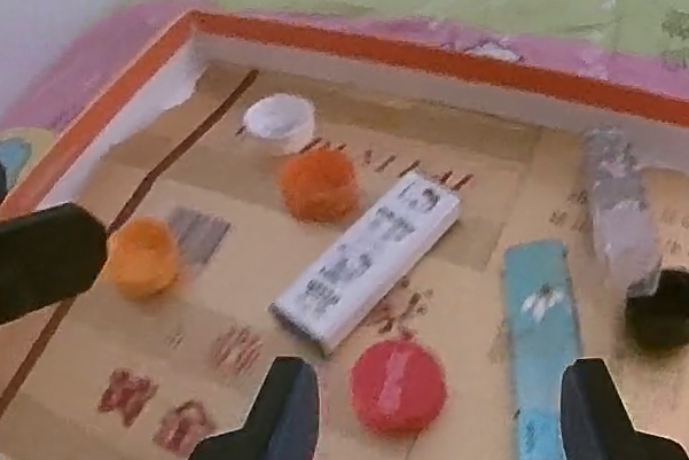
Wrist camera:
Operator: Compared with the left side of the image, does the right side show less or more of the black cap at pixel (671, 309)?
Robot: more
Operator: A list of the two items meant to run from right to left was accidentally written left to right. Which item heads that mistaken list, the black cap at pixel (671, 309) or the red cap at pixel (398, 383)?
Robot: the red cap
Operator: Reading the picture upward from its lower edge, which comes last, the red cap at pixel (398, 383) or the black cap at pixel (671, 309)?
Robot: the black cap
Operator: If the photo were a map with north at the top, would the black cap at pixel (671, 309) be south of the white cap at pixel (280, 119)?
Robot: yes
